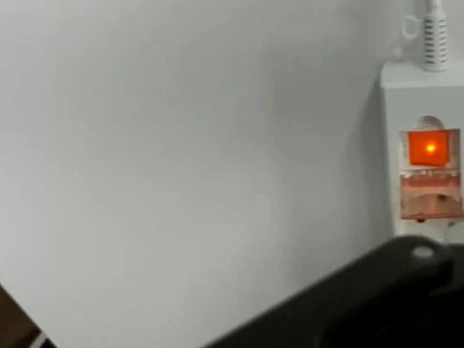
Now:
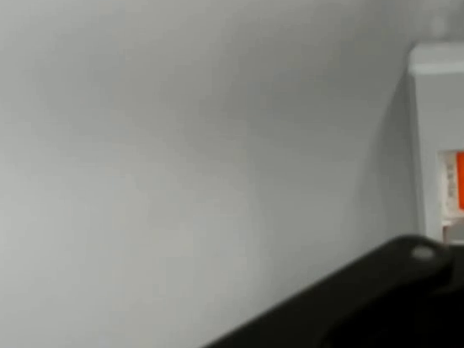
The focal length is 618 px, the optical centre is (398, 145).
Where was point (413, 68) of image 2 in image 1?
[383, 84]
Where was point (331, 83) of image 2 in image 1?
[328, 87]
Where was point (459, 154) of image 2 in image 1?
[409, 133]
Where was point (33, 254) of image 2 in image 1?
[123, 197]
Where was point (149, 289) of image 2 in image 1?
[203, 219]
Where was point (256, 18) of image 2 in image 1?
[282, 46]
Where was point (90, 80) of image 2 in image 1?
[170, 83]
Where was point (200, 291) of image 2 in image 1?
[238, 220]
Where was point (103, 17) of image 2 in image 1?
[181, 44]
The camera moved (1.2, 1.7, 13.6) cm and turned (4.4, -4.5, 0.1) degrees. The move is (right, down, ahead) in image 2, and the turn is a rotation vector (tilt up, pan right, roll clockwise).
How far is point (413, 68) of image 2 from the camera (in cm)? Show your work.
Match in image 1: (383, 84)
Lens distortion: small
Corrected for the turn = (383, 84) rotated by (-4.4, 4.5, -0.1) degrees = (431, 132)
Shift in y = 132 - 68 = 64 px
Pixels from centre = 132 - 145 = -13 px
Depth = (focal length × move down - pixels from centre × move ahead) / shift = (618 × 1.7 - (-13) × 13.6) / 64 = (1050.6 - (-176.8)) / 64 = 1227.4 / 64 = 19.2 cm
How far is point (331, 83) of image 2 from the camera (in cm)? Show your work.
Match in image 1: (328, 87)
Lens distortion: small
Corrected for the turn = (328, 87) rotated by (-4.4, 4.5, -0.1) degrees = (377, 135)
Shift in y = 135 - 83 = 52 px
Pixels from centre = 135 - 145 = -10 px
Depth = (focal length × move down - pixels from centre × move ahead) / shift = (618 × 1.7 - (-10) × 13.6) / 52 = (1050.6 - (-136)) / 52 = 1186.6 / 52 = 22.8 cm
